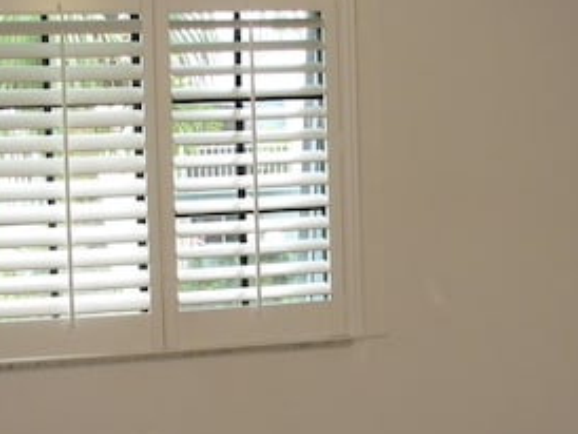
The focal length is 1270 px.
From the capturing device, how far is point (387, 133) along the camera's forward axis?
4456 millimetres

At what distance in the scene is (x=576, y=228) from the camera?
15.3 feet

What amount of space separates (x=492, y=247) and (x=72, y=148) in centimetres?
155

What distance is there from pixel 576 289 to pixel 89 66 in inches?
77.0

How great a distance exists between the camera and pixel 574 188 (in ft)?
15.3

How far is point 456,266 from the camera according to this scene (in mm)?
4563

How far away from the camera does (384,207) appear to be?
4.46 m

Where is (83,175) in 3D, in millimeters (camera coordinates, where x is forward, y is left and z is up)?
(4136, 668, 133)

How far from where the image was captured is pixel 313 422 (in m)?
4.45

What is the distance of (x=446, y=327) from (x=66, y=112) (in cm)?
155

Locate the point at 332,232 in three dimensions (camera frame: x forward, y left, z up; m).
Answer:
(4.39, -0.15, -0.06)

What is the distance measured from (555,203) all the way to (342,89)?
3.04 feet

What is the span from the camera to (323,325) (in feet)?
14.4

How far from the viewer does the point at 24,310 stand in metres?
4.13

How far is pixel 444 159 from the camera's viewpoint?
4.53m

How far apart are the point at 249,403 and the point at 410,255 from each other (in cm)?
77

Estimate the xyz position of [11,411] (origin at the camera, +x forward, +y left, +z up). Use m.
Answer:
(4.18, 0.92, -0.65)

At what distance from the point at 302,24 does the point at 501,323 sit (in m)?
1.31
